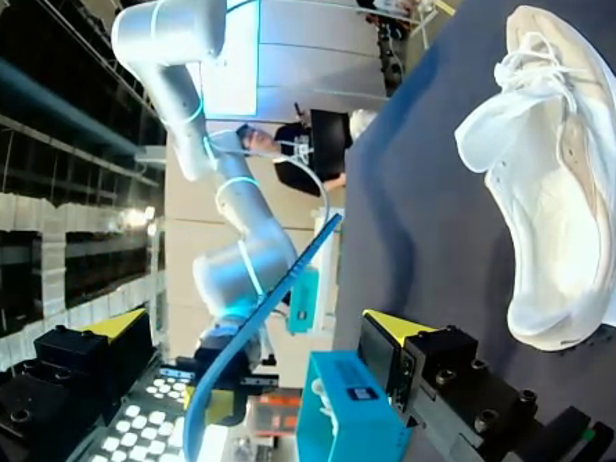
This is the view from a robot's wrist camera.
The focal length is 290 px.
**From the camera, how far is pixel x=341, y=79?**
225.3 centimetres or so.

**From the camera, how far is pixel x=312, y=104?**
222.0 centimetres or so.

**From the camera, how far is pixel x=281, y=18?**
210.7 centimetres or so.

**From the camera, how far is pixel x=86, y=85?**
344.8 centimetres or so.

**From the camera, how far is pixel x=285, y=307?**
179.1 centimetres or so.

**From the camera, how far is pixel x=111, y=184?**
489.2 centimetres or so.

